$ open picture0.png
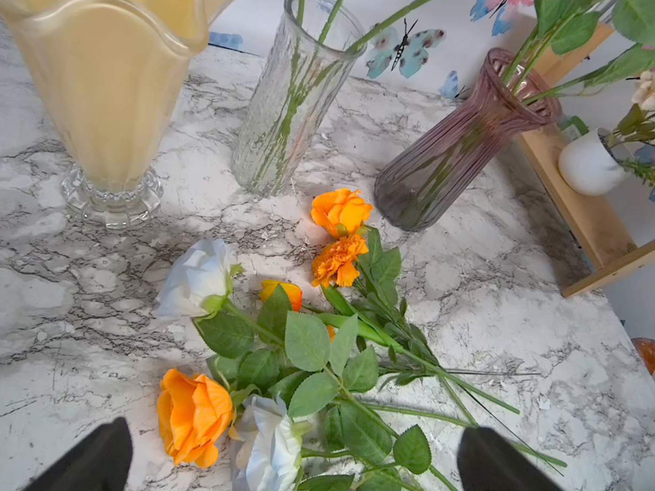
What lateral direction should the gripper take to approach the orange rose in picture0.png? left
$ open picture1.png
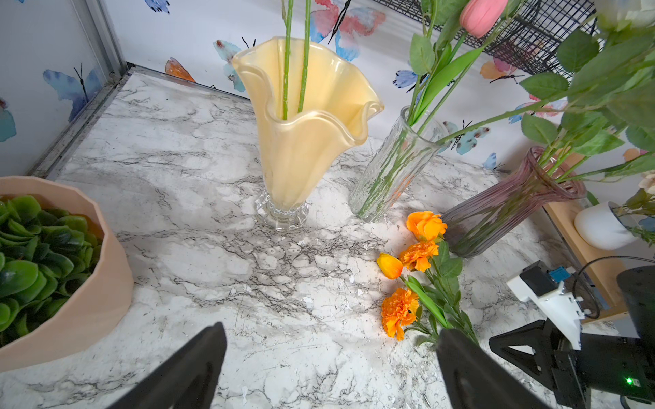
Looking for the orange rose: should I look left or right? right
